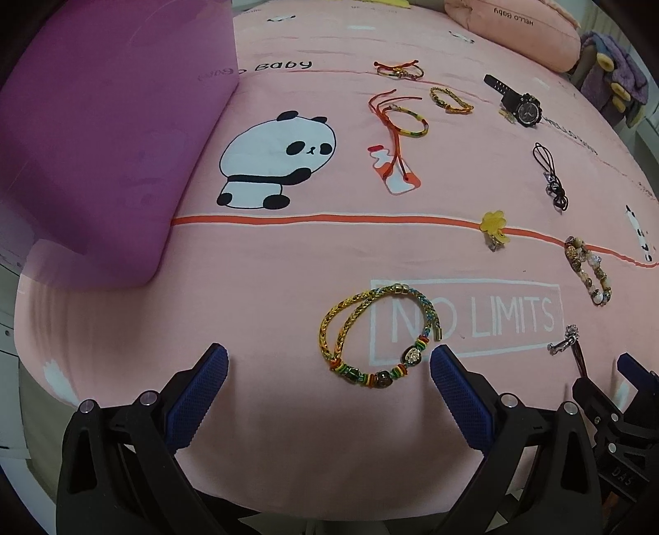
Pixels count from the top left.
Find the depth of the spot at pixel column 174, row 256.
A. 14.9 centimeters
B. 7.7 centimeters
A
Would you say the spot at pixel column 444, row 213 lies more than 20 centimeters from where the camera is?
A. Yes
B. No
B
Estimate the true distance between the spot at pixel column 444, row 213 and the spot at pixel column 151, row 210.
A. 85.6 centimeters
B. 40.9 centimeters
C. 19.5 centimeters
C
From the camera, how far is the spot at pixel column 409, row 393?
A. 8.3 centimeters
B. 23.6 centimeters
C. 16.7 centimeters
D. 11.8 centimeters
D
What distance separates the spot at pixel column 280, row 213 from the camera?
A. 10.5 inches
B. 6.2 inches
B
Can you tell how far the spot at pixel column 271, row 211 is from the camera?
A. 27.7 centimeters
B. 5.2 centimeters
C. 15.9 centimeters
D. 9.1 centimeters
C
